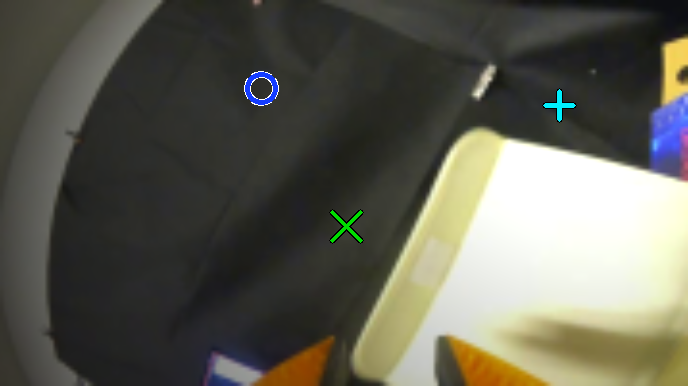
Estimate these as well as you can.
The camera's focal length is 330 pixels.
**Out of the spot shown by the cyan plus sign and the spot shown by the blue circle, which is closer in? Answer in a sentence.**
The spot shown by the cyan plus sign is nearer the lens.

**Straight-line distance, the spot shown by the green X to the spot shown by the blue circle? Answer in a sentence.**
They're about 19.5 inches apart.

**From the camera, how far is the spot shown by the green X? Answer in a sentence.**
The spot shown by the green X sits about 31.6 inches away.

